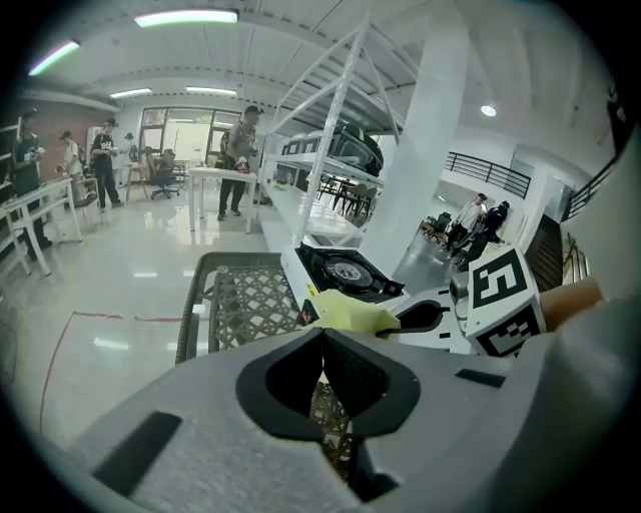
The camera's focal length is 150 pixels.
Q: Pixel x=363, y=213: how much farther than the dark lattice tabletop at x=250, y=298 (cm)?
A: 357.4
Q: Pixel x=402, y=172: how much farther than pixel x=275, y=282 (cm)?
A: 34.4
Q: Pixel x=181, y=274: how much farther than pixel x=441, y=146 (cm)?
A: 41.5
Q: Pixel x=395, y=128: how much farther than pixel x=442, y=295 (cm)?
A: 54.1
